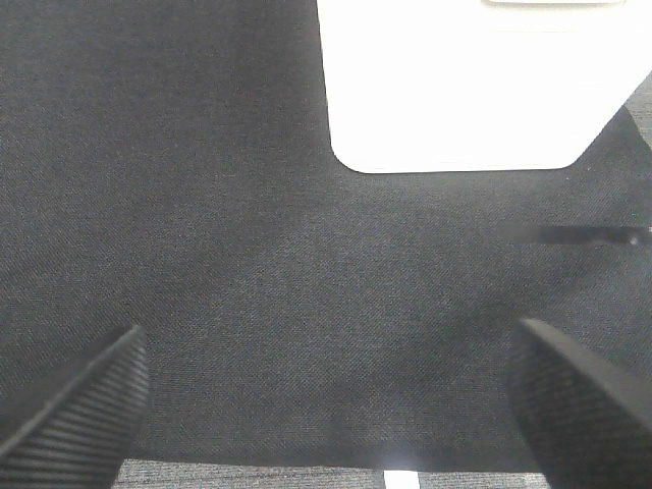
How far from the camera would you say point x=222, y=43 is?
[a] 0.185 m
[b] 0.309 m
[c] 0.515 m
[c]
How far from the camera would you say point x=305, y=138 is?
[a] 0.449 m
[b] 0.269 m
[a]
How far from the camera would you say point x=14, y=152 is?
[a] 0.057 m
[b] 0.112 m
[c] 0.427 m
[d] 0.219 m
[c]
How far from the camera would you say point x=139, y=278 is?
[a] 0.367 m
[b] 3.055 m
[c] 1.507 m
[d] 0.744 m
[a]
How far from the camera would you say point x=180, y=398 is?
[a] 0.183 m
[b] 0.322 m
[b]
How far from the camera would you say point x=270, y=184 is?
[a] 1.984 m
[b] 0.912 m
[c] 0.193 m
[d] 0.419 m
[d]
